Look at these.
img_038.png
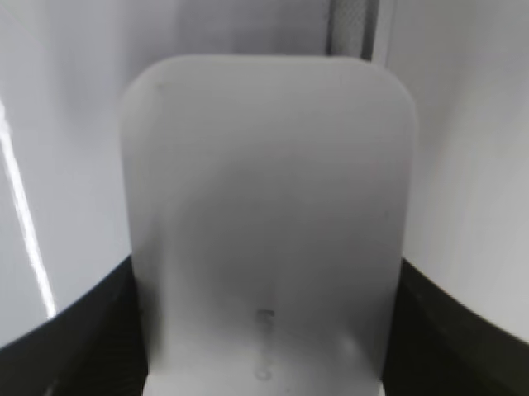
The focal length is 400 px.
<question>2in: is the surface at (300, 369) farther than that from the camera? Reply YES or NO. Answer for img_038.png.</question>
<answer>YES</answer>
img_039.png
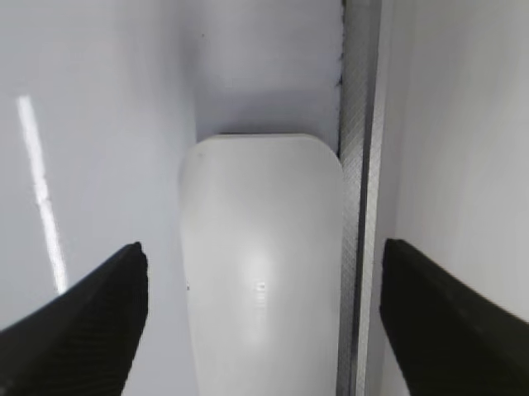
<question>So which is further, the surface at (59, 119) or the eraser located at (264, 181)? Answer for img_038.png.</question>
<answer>surface at (59, 119)</answer>
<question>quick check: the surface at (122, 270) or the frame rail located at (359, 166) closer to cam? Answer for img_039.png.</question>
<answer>surface at (122, 270)</answer>
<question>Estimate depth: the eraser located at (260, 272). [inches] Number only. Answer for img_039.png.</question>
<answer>7.5</answer>
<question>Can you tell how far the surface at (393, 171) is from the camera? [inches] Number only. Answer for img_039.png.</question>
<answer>6.8</answer>
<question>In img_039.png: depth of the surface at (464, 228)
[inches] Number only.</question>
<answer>7.0</answer>
